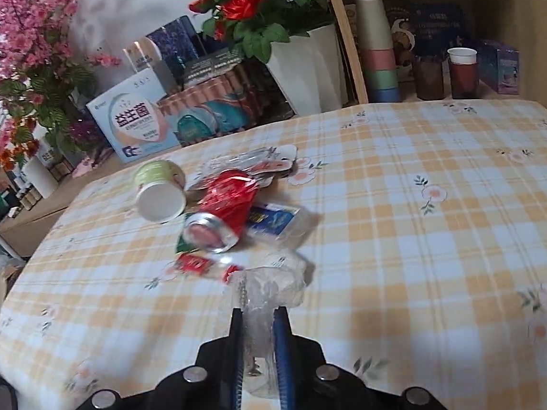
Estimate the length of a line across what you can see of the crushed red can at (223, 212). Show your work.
True size: about 10.2 cm
Opposite edges: (201, 249), (248, 174)
Apparent size = sqrt((248 - 201)^2 + (249 - 174)^2) = 89 px
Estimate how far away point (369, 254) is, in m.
0.265
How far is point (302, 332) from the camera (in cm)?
23.5
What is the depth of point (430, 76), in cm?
45.9
